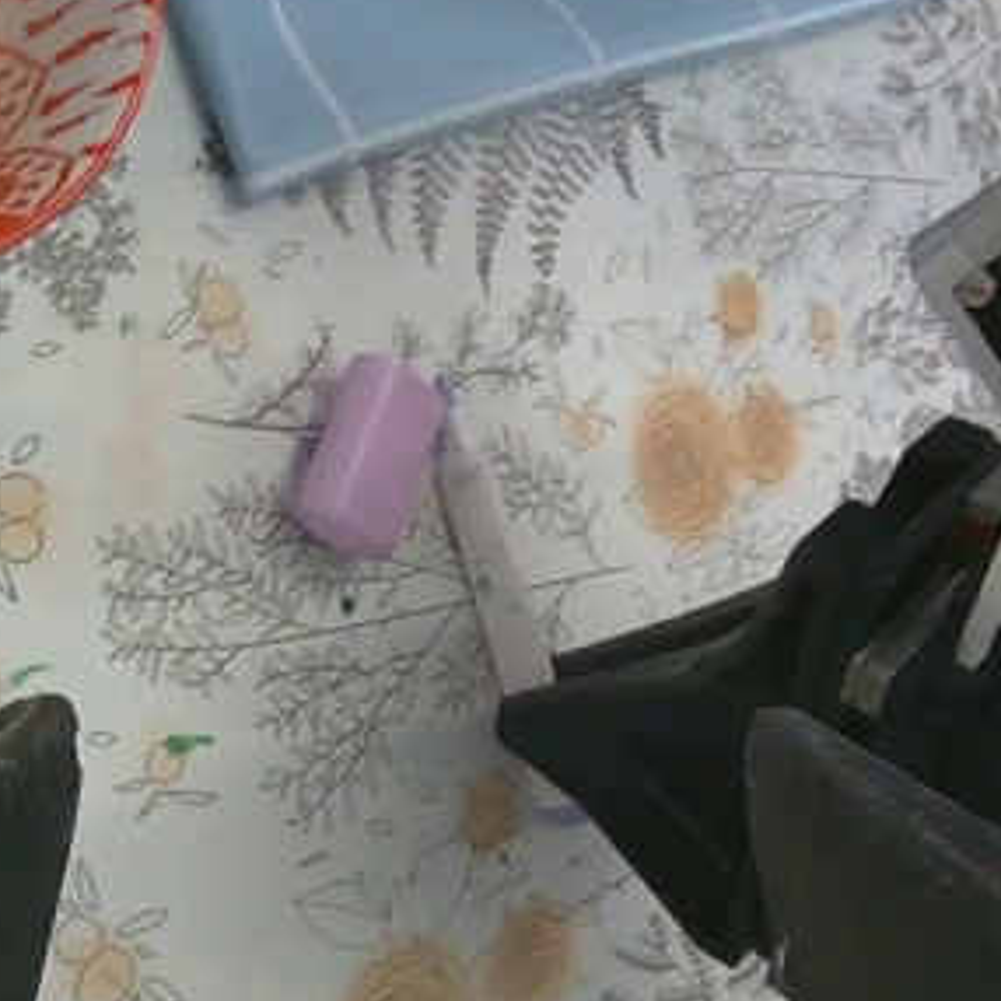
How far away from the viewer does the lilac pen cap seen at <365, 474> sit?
28.1 cm

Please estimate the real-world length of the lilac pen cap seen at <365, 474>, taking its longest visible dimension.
4.2 cm

